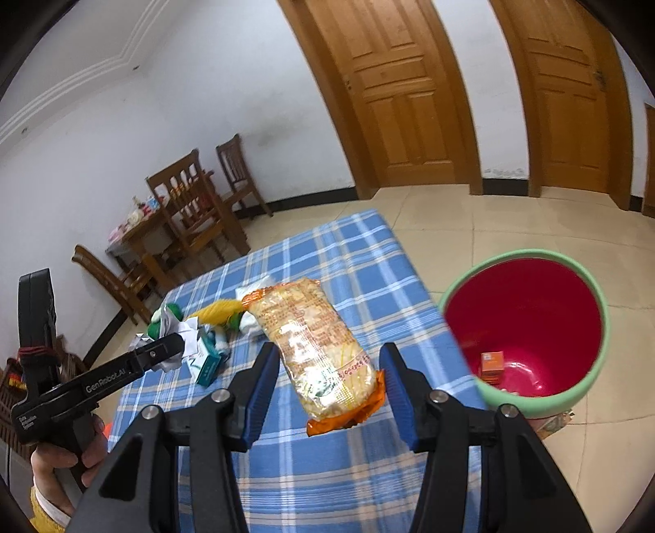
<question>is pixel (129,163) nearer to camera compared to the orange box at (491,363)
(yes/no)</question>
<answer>no</answer>
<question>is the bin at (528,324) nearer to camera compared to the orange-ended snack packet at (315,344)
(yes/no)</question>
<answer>no</answer>
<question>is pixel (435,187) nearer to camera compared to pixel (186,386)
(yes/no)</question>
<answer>no</answer>
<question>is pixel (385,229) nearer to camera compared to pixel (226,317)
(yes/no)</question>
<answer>no</answer>
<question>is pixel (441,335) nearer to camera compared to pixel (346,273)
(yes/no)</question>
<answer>yes</answer>
